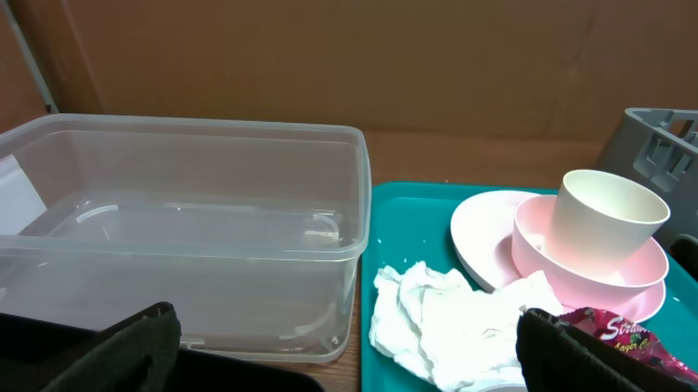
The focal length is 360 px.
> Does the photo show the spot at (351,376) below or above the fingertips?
The spot at (351,376) appears below the fingertips in the photo.
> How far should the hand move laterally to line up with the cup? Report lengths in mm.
191 mm to the right, roughly.
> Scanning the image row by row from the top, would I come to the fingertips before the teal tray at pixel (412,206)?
No.
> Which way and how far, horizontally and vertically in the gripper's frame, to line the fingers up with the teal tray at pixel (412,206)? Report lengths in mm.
You'd move 74 mm to the right and 121 mm down.
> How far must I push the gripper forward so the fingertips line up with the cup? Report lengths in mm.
The cup is 164 mm ahead.
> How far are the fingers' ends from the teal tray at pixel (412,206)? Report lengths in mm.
About 332 mm.
